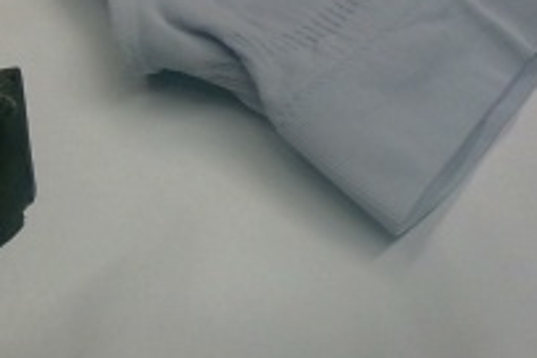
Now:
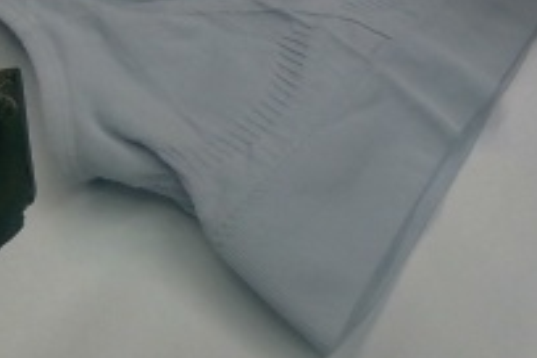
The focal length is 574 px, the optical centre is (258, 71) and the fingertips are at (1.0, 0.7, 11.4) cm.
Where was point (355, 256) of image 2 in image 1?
[425, 146]
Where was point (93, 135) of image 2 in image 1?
[158, 26]
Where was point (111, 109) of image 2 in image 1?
[177, 2]
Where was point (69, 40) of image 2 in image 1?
out of view
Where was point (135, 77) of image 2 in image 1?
out of view
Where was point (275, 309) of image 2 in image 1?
[340, 185]
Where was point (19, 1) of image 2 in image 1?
out of view
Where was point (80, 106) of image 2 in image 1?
[145, 1]
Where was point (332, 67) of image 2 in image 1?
out of view
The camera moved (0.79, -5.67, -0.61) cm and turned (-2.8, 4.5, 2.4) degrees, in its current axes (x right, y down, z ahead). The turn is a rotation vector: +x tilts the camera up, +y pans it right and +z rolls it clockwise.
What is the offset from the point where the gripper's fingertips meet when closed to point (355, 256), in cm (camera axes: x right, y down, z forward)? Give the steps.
Match in image 1: (425, 146)
Lens distortion: small
Without the rotation = (425, 146) rotated by (2.8, -4.5, -2.4) degrees = (379, 111)
Disparity in y = 111 - 256 = -145 px
Pixels from centre = 111 - 71 = 40 px
Depth = (focal length * move down - pixels from centre * move ahead) / disparity = (574 * (-5.67) - 40 * (-0.61)) / (-145) = (-3254.58 - (-24.4)) / (-145) = -3230.18 / (-145) = 22.3 cm
Right of the camera = (x - centre x) * depth / focal length = (355 - 258) * 22.3 / 574 = 3.8 cm
Down from the camera = (y - centre y) * depth / focal length = (256 - 71) * 22.3 / 574 = 7.2 cm
Offset = (right, down, depth) - fingertips = (3.8, 7.2, 22.3) - (1.0, 0.7, 11.4) = (2.8, 6.5, 10.9) cm
Would the fingertips close on that exact spot? no
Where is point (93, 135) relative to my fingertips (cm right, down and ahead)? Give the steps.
Match in image 1: (158, 26)
Lens distortion: small
Without the rotation = (158, 26) rotated by (2.8, -4.5, -2.4) degrees = (108, 2)
Disparity in y = 2 - 135 = -133 px
Pixels from centre = 2 - 71 = -69 px
Depth = (focal length * move down - pixels from centre * move ahead) / disparity = (574 * (-5.67) - (-69) * (-0.61)) / (-133) = (-3254.58 - 42.09) / (-133) = -3296.67 / (-133) = 24.8 cm
Right of the camera = (x - centre x) * depth / focal length = (93 - 258) * 24.8 / 574 = -7.1 cm
Down from the camera = (y - centre y) * depth / focal length = (135 - 71) * 24.8 / 574 = 2.8 cm
Offset = (right, down, depth) - fingertips = (-7.1, 2.8, 24.8) - (1.0, 0.7, 11.4) = (-8.1, 2.1, 13.4) cm
Would the fingertips close on that exact spot? no
